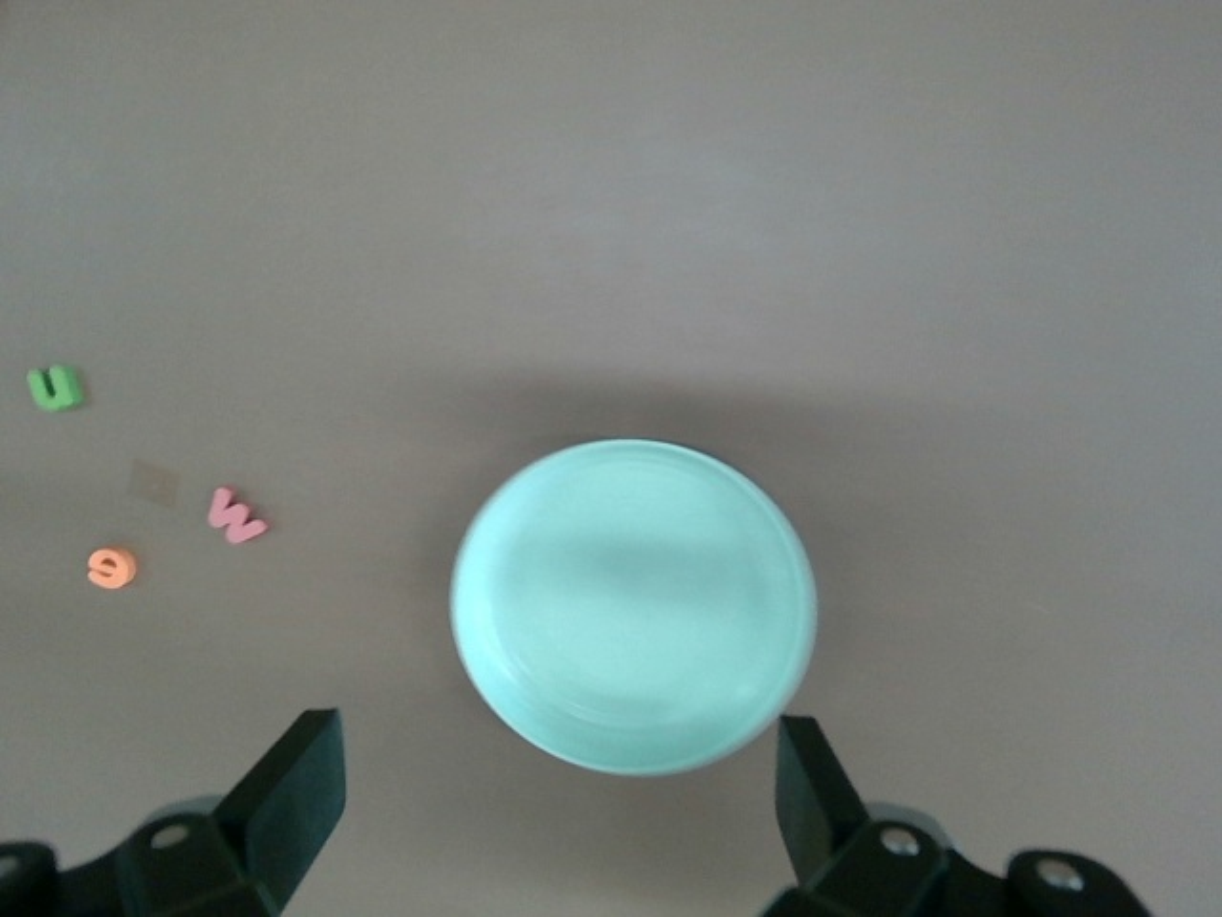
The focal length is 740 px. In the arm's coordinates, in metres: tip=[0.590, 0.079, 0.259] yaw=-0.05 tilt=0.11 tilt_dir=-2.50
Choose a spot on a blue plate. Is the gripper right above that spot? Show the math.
Blue plate: pixel (634, 591)
Spot straight below the gripper: (629, 484)
Offset right in the image ≈ 0.002 m
Offset up in the image ≈ -0.065 m
Image right, in the arm's axes = (cos(yaw), sin(yaw)) = (cos(-0.05), sin(-0.05)) = (0.999, -0.050)
Image up, in the arm's axes = (-sin(yaw), cos(yaw)) = (0.050, 0.999)
Move = offset right × image right + offset up × image up = 0.002 × (0.999, -0.050) + (-0.065) × (0.050, 0.999) = (-0.001, -0.065) m
New position = tip + move = (0.590, 0.079) + (-0.001, -0.065) = (0.589, 0.014) m
Distance to move = √((-0.001)² + (-0.065)²) = 0.065 m
Lined up (within 0.02 m)? 0.065 ≥ 0.02, so no
